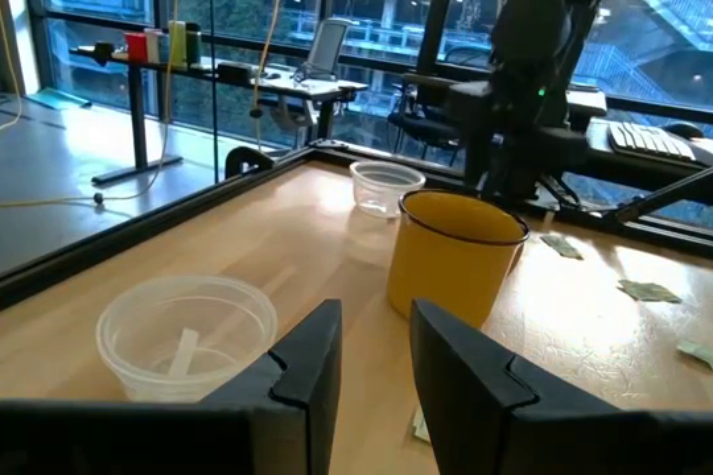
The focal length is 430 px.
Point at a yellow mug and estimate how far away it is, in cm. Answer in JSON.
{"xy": [432, 259], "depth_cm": 34.3}
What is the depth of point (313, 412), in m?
0.060
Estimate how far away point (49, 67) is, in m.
4.158
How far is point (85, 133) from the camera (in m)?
3.523
